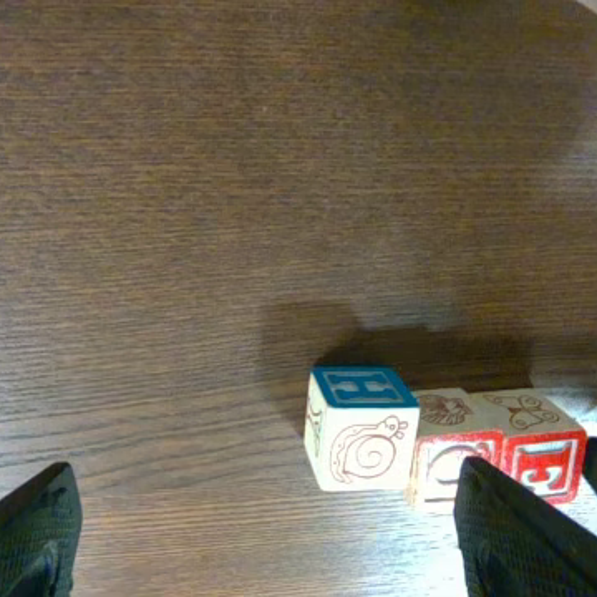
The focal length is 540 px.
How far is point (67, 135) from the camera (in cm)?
16.1
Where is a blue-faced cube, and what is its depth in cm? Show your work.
Position in the image: (360, 430)
Opposite edges: (361, 367), (361, 490)
Span in pixels = 490 - 367 = 123 px
Real span ≈ 4.1 cm
Depth = focal length × real span / span in pixels = 540 × 4.1 / 123 = 18.0 cm
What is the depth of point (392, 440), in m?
0.17
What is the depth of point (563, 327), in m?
0.20
